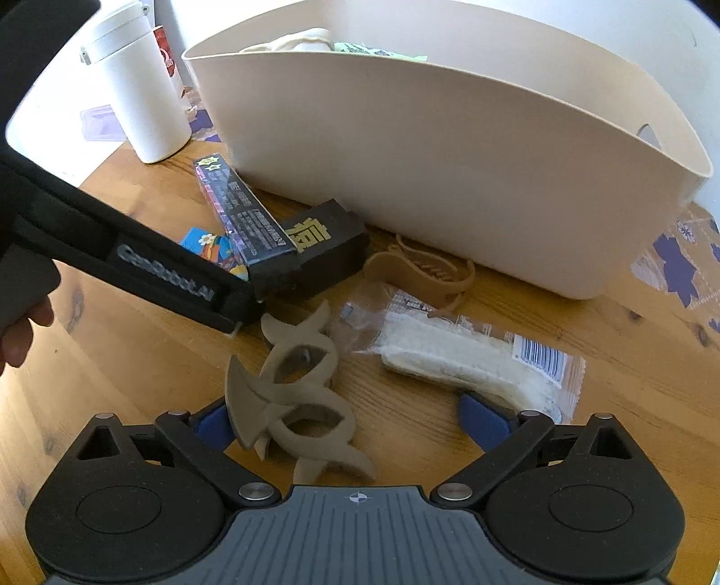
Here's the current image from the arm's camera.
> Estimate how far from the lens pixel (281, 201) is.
Roughly 23 centimetres from the viewpoint.
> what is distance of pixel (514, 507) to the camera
The camera is 5 centimetres from pixel (514, 507).
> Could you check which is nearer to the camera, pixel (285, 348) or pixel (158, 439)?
That's pixel (158, 439).
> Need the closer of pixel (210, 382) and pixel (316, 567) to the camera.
Pixel (316, 567).
